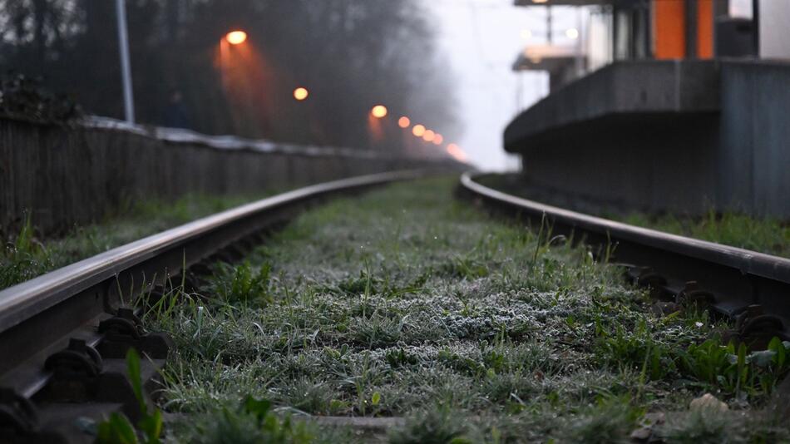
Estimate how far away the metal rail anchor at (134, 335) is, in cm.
338.3
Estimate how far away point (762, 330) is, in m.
3.467
